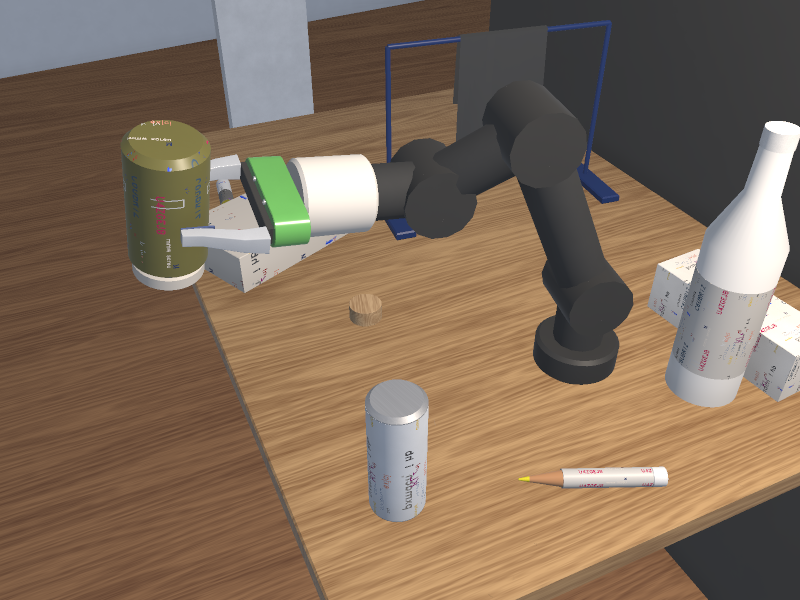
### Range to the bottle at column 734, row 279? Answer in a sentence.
I'd estimate 70.7 centimetres.

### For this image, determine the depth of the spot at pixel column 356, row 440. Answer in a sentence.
That's 76.5 centimetres.

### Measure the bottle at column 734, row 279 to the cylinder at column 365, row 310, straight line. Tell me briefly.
40.8 centimetres

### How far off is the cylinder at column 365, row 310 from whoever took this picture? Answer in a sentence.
It's about 90.4 centimetres away.

